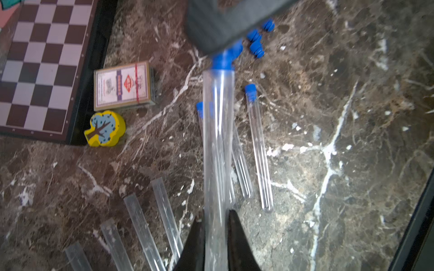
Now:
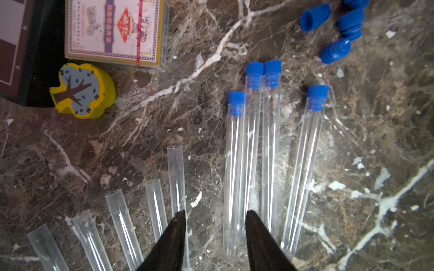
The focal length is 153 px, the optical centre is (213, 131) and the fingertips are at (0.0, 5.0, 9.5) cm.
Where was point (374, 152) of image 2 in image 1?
[303, 116]
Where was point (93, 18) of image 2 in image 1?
[110, 84]
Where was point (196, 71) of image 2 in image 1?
[174, 99]
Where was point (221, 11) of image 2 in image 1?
[183, 62]
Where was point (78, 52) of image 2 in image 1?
[101, 105]
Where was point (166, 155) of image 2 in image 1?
[164, 158]
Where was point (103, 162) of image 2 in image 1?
[120, 176]
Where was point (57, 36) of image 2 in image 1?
[88, 102]
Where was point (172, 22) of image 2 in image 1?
[155, 75]
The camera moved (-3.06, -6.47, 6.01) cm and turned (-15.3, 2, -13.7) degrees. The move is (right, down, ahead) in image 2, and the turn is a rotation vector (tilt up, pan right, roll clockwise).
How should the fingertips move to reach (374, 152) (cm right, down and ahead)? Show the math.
Same point in image 1: (303, 116)
Lens distortion: small
With the camera's turn undone = (303, 116) rotated by (15.3, -2, 13.7) degrees = (306, 96)
Shift in x = 306 − 374 = -68 px
Pixels from centre = 306 − 213 = 93 px
Depth = (focal length × move right − pixels from centre × move ahead) ÷ shift = (153 × (-3.06) − 93 × 6.01) ÷ (-68) = (-468.18 − 558.93) ÷ (-68) = -1027.11 ÷ (-68) = 15.1 cm
Right of the camera ≈ 16.0 cm
Down from the camera ≈ 1.9 cm
Offset = (right, down, depth) − fingertips = (16.0, 1.9, 15.1) − (0.0, 5.0, 9.5) = (16.0, -3.1, 5.6) cm
Between the fingers? no
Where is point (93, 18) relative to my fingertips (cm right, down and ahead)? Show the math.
Same point in image 1: (110, 84)
Lens distortion: small
With the camera's turn undone = (110, 84) rotated by (15.3, -2, 13.7) degrees = (107, 2)
Shift in y = 2 − 18 = -16 px
Pixels from centre = 2 − 131 = -129 px
Depth = (focal length × move down − pixels from centre × move ahead) ÷ shift = (153 × (-6.47) − (-129) × 6.01) ÷ (-16) = (-989.91 − (-775.29)) ÷ (-16) = -214.62 ÷ (-16) = 13.4 cm
Right of the camera ≈ -10.6 cm
Down from the camera ≈ -9.4 cm
Offset = (right, down, depth) − fingertips = (-10.6, -9.4, 13.4) − (0.0, 5.0, 9.5) = (-10.6, -14.4, 3.9) cm
Between the fingers? no
